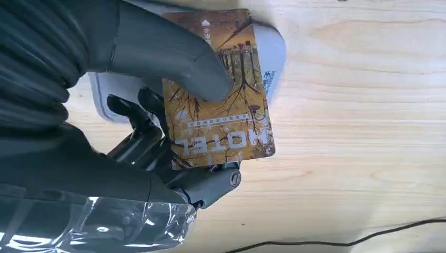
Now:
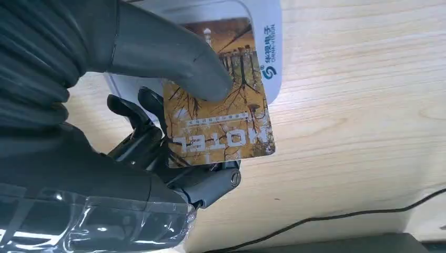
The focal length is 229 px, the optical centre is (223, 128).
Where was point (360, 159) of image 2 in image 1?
[319, 203]
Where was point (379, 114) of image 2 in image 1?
[340, 171]
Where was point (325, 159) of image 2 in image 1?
[290, 199]
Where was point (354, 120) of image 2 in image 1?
[319, 174]
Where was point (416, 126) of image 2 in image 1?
[368, 183]
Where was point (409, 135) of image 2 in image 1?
[361, 189]
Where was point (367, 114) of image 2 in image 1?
[330, 170]
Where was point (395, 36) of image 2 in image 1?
[361, 118]
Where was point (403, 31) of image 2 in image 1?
[368, 116]
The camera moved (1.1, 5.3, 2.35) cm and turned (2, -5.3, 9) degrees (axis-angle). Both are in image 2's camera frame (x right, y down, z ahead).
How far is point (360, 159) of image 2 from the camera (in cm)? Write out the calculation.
Match in image 1: (319, 203)
Lens distortion: small
With the camera's turn undone = (319, 203) rotated by (-2, 5.3, -9) degrees = (358, 197)
Disparity in y = 197 - 159 = 38 px
Pixels from centre = 197 - 128 = 69 px
Depth = (focal length * move down - pixels from centre * move ahead) / disparity = (229 * 5.3 - 69 * 2.35) / 38 = (1213.7 - 162.15) / 38 = 1051.55 / 38 = 27.7 cm
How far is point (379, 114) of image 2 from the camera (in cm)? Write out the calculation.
Match in image 1: (340, 171)
Lens distortion: small
With the camera's turn undone = (340, 171) rotated by (-2, 5.3, -9) degrees = (375, 160)
Disparity in y = 160 - 114 = 46 px
Pixels from centre = 160 - 128 = 32 px
Depth = (focal length * move down - pixels from centre * move ahead) / disparity = (229 * 5.3 - 32 * 2.35) / 46 = (1213.7 - 75.2) / 46 = 1138.5 / 46 = 24.8 cm
